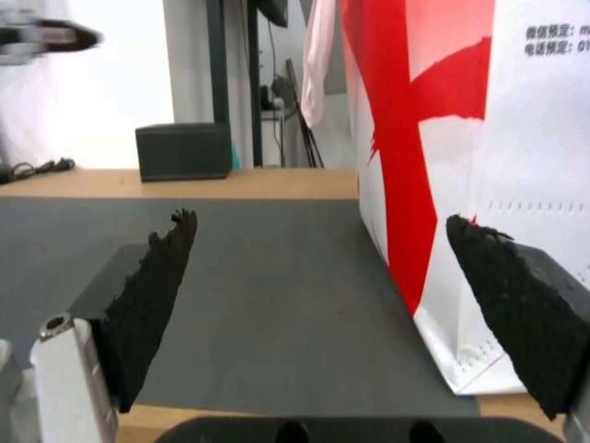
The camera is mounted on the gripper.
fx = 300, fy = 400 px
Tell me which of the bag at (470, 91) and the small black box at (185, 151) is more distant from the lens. The small black box is more distant.
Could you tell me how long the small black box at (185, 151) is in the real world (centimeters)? Maybe 21.6 centimeters.
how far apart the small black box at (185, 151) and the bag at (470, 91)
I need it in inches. Roughly 25.5 inches.
